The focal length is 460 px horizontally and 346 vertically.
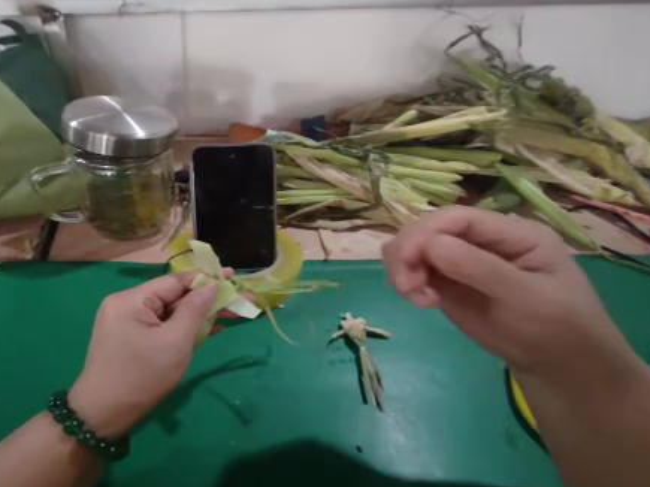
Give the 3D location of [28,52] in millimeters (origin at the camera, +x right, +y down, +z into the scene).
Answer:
(-305, -265, 405)

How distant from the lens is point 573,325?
229 mm

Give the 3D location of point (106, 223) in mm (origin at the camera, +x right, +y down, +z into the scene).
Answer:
(-232, -26, 459)

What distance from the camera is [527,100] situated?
0.658 m

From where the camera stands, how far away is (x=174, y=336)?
0.255 metres

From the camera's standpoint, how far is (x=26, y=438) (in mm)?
218

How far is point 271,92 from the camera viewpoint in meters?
0.680

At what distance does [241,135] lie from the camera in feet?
2.414

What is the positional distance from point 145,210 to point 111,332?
0.249 meters

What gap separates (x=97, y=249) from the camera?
0.458m

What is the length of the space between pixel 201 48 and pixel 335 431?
59.5 cm

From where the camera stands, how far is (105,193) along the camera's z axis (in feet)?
1.388

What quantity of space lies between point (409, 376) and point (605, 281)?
11.12 inches

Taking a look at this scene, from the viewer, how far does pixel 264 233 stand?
43.2 cm

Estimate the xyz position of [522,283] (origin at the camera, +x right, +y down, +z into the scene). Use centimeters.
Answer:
(7.4, 2.0, 21.8)
